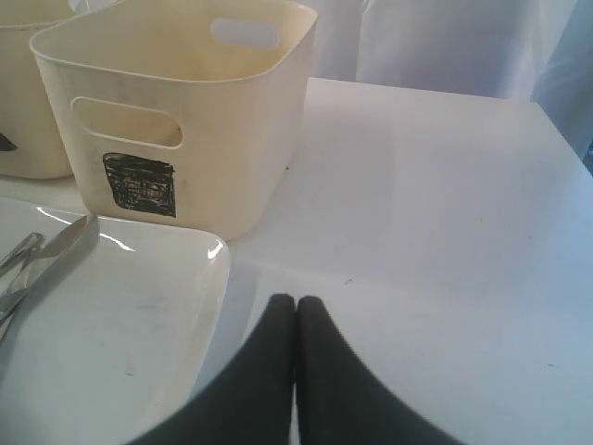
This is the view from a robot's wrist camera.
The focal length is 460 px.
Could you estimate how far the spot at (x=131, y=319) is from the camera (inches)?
12.3 inches
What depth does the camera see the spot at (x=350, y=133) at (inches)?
22.6 inches
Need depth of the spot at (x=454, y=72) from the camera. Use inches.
28.3 inches
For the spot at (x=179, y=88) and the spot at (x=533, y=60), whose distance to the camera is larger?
the spot at (x=533, y=60)
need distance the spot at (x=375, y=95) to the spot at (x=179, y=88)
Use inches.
17.7 inches
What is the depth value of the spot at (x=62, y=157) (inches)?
16.8 inches
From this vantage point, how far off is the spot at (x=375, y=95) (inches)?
26.8 inches
